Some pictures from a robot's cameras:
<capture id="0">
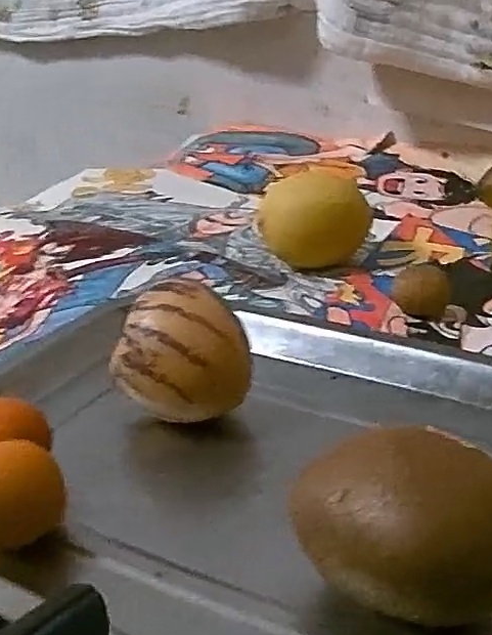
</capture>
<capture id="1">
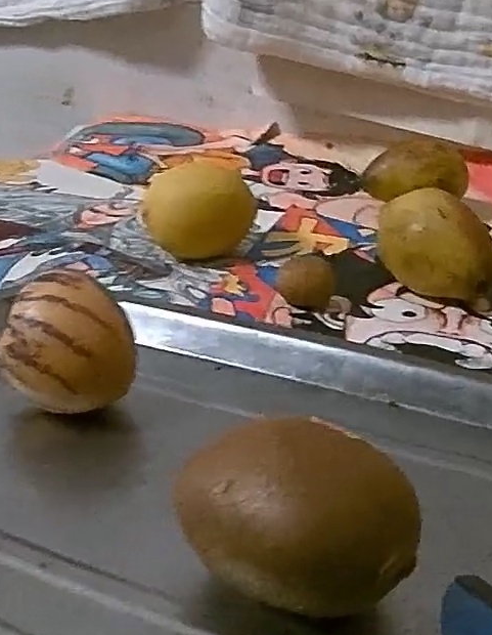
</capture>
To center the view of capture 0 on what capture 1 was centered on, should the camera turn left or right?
right

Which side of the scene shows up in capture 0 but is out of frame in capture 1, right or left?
left

